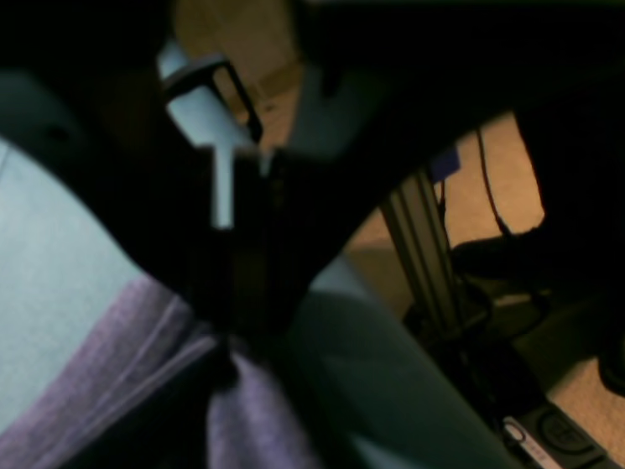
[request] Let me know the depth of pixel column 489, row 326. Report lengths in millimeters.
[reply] Approx. 852 millimeters
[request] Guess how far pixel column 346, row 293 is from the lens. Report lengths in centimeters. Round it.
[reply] Approx. 12 centimeters
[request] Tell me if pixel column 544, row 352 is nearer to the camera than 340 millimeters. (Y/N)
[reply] N
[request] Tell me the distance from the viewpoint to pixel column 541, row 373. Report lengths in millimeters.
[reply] Approx. 844 millimeters
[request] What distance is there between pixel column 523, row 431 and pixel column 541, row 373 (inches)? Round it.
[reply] Approx. 5 inches
